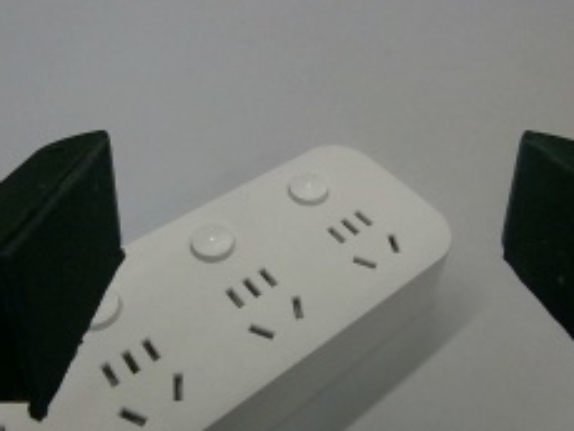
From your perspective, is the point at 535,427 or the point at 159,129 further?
the point at 159,129

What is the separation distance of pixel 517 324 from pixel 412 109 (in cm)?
13.2

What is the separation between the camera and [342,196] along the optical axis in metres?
0.20

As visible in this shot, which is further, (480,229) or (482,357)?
(480,229)

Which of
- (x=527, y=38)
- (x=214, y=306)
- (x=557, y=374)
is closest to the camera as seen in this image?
(x=214, y=306)

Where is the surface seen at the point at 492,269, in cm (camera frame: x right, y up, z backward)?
(8.2, -2.1, -22.0)

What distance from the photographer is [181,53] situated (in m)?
0.32

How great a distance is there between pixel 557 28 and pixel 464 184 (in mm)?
178

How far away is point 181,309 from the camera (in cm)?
16.7

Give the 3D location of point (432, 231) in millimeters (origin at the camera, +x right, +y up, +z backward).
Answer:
(51, -6, -192)

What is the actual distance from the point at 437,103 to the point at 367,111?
0.131ft

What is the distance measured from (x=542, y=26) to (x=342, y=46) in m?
0.14

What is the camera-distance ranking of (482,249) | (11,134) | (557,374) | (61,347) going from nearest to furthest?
(61,347) < (557,374) < (482,249) < (11,134)

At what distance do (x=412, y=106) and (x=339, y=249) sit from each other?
0.453 ft

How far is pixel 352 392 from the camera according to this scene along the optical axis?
0.18m

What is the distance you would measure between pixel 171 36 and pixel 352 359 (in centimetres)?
24.1

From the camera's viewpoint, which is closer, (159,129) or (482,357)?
(482,357)

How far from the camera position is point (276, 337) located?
163 millimetres

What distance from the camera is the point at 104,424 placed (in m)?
0.14

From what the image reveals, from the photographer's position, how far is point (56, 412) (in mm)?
144

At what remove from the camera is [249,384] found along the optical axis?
15.2 cm

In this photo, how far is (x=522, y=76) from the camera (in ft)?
1.04

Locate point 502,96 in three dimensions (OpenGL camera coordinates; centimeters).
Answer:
(12.0, 6.6, -30.1)
